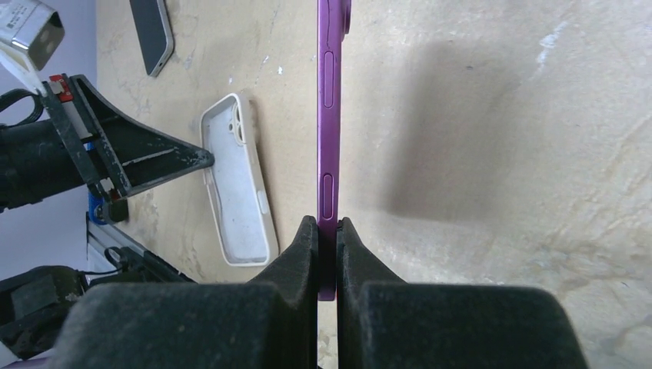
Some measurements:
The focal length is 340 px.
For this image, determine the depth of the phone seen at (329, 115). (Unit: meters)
About 0.111 m.
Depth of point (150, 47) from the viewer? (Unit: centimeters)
About 40.7 cm.
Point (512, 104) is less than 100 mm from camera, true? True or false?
False.
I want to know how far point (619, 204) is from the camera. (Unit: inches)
About 5.5 in.
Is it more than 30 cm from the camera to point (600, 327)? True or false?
False.
